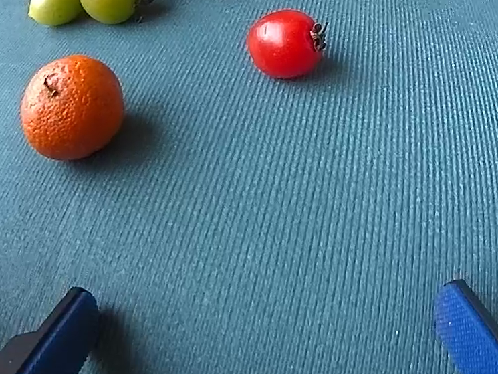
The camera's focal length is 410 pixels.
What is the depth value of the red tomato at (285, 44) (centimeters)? I'd estimate 13.9 centimeters.
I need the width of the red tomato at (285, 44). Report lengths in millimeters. Around 28 millimeters across.
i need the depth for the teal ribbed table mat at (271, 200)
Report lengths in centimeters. 12.7 centimeters, roughly.
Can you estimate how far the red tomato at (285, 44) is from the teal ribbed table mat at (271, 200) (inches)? 2.2 inches
